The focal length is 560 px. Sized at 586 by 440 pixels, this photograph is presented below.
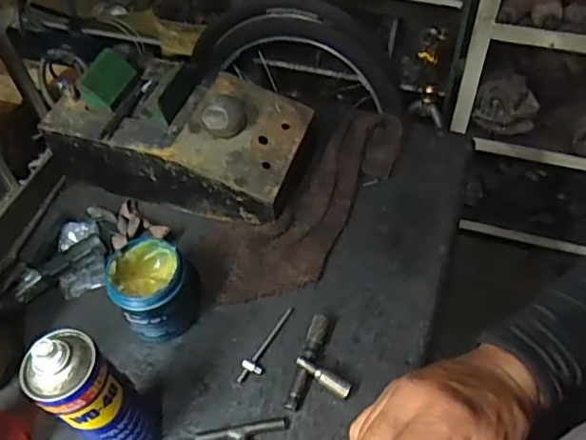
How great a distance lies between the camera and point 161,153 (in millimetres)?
730

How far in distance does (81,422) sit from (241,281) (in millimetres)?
287

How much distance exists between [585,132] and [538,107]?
0.12m

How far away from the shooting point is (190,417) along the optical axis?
0.64m

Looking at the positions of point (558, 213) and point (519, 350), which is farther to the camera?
point (558, 213)

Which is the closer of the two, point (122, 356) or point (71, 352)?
point (71, 352)

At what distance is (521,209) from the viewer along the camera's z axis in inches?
60.46

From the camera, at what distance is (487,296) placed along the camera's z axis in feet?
5.99

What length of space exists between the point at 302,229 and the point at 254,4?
0.98 metres

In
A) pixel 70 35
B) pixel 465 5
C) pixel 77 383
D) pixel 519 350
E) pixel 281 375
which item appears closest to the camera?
pixel 519 350

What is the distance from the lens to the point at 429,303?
28.11 inches

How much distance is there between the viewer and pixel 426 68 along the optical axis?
5.149ft

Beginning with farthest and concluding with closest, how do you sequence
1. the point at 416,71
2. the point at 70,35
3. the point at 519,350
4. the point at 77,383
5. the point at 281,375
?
1. the point at 70,35
2. the point at 416,71
3. the point at 281,375
4. the point at 77,383
5. the point at 519,350

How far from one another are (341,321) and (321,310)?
28 mm

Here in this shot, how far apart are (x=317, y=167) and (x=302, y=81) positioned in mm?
933

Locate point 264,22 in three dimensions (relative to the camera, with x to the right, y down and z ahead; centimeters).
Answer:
(-7.6, -53.6, 152.2)

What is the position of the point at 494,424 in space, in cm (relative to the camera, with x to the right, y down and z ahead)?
(12.2, 12.3, 33.9)

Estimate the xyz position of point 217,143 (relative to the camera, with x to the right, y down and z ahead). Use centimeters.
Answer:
(-10.2, -10.3, 75.4)

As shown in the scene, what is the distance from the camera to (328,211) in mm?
783

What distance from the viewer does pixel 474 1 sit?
1.42 meters

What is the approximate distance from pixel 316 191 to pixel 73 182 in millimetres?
372

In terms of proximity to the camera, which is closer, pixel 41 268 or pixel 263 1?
pixel 41 268

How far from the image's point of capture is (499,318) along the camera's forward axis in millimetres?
1814
